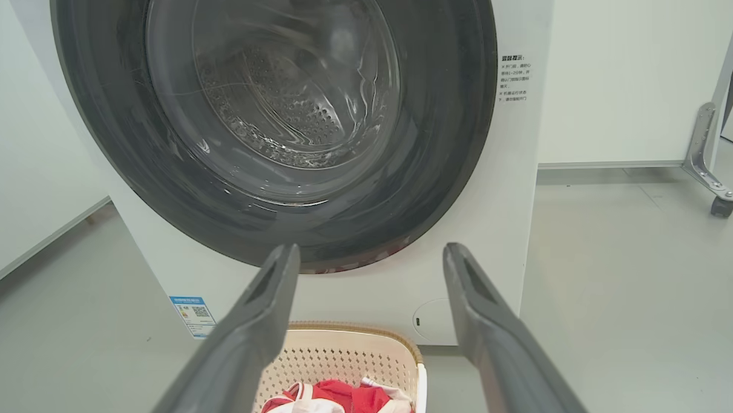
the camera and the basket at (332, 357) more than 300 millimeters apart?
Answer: Yes
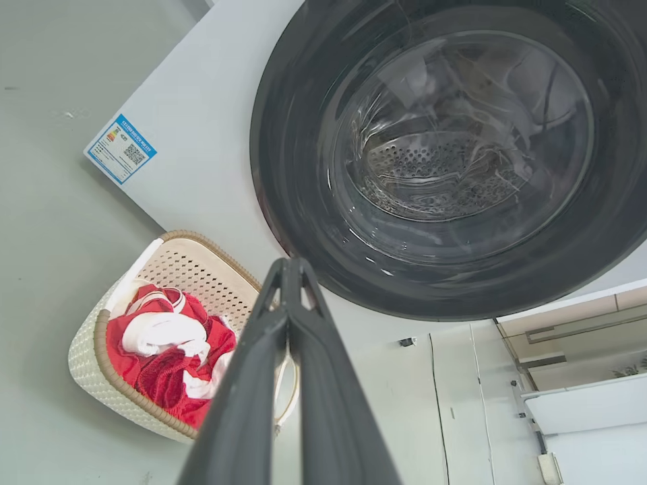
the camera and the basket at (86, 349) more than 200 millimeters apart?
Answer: Yes
